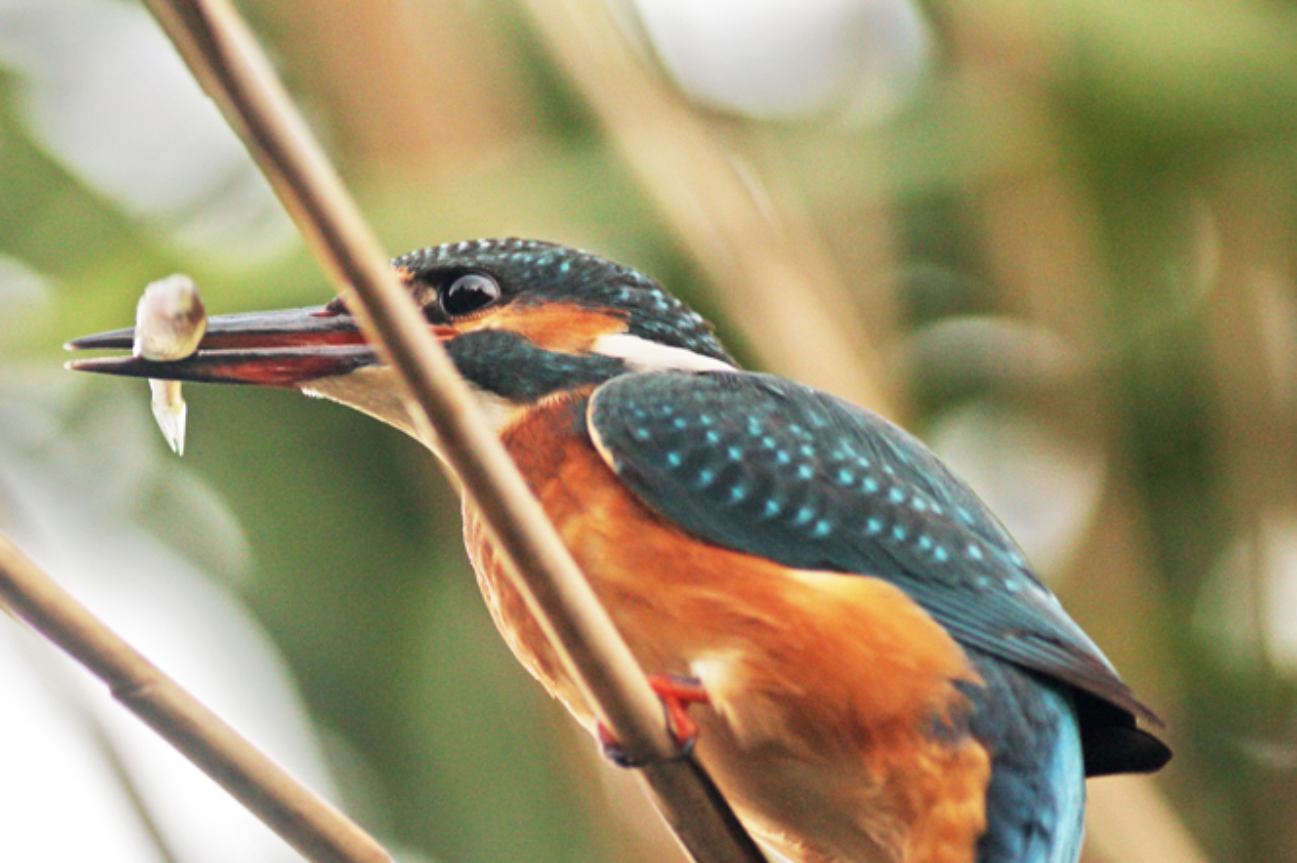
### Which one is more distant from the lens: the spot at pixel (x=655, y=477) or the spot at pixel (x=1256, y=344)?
the spot at pixel (x=1256, y=344)

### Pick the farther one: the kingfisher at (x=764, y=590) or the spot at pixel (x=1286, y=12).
the spot at pixel (x=1286, y=12)

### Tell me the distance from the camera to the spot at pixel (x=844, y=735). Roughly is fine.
30 cm

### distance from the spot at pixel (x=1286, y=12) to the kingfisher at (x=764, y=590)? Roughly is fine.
17 cm

